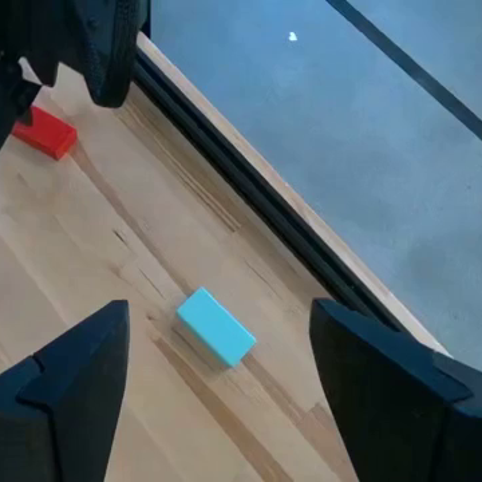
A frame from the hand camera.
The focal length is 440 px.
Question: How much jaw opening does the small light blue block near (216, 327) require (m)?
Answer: 0.029

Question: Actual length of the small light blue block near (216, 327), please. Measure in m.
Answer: 0.059

